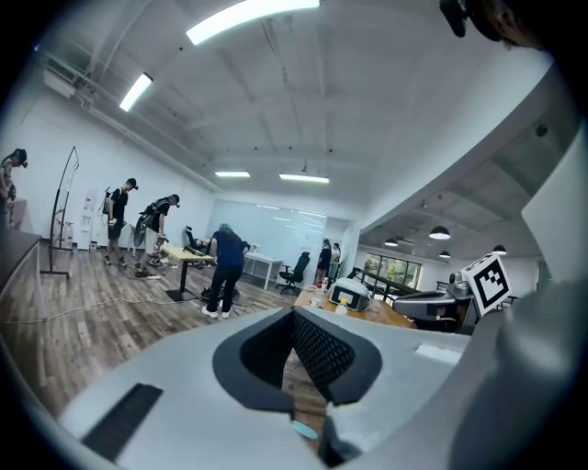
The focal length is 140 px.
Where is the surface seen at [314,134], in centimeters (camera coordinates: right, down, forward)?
(49.7, -235.3, 276.6)

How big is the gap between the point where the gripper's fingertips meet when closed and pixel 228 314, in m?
2.148

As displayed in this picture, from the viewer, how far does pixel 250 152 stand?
12.405 feet

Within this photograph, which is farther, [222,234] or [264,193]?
[264,193]

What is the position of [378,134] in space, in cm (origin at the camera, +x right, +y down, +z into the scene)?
(175.6, -211.4, 223.2)

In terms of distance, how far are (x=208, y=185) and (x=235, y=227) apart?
6.785 ft

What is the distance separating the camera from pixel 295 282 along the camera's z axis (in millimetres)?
3929

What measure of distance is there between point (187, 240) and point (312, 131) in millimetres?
5180

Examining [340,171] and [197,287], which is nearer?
[197,287]

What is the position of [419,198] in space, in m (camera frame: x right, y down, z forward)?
(1.685, -0.505, 1.449)

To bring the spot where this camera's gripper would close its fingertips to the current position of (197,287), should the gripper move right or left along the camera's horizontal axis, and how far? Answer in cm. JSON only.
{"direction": "left", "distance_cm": 185.0}

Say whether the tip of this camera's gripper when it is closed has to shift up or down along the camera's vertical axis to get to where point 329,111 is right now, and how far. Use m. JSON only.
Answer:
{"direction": "up", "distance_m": 2.431}

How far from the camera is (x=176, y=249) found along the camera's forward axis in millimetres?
1851

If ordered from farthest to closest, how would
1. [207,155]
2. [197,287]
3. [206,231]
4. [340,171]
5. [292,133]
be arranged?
[206,231] → [207,155] → [340,171] → [292,133] → [197,287]

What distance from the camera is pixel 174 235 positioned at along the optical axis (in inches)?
148.19

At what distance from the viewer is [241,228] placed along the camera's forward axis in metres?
4.648

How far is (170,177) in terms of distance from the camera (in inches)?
128.75

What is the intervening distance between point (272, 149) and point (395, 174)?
3186 millimetres

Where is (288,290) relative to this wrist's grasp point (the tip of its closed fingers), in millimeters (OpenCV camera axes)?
(-121, 1441, 3571)

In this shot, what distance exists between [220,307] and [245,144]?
4.160 metres

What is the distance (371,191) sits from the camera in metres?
3.453

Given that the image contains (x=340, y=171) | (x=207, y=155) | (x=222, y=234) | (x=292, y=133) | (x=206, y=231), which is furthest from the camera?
(x=206, y=231)

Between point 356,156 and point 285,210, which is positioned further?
point 285,210

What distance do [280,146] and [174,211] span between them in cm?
386.2

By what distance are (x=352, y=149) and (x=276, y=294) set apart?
156.15 inches

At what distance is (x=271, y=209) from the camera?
14.950 feet

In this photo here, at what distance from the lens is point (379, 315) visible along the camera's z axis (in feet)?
3.249
